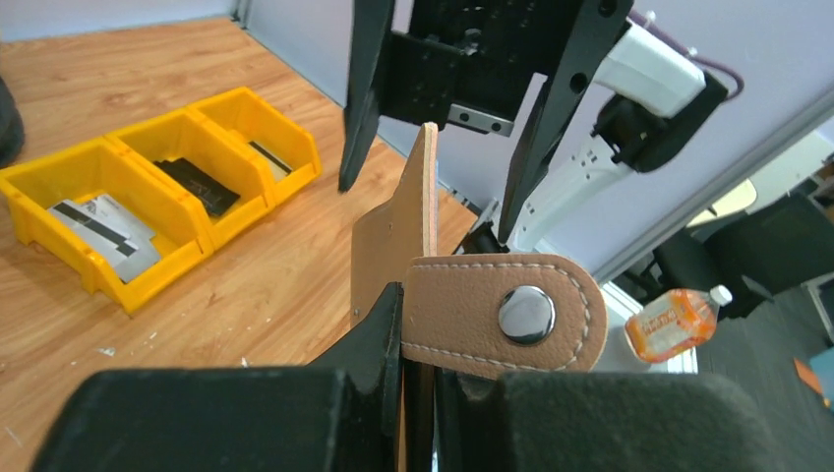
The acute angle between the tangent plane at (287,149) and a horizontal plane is 85°.
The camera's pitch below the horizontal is 41°.
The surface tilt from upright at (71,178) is 5°.
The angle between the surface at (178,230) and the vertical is 2°.
